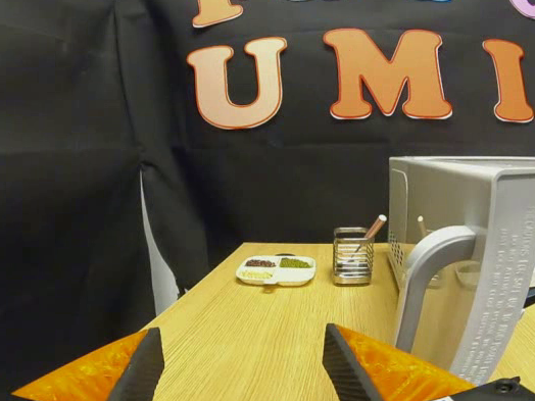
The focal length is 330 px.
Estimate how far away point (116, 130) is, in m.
0.99
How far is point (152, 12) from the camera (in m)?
1.04
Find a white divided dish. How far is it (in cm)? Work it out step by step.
Location: (255, 274)
Opposite edges: (236, 270), (315, 270)
Span in the image = 315 - 236 = 79 px
Physical span ≈ 17.1 cm
Depth = focal length × physical span / span in the image = 330 × 17.1 / 79 = 71.4 cm
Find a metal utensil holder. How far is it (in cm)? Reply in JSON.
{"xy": [354, 249], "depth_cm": 59.9}
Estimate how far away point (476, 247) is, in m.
0.12
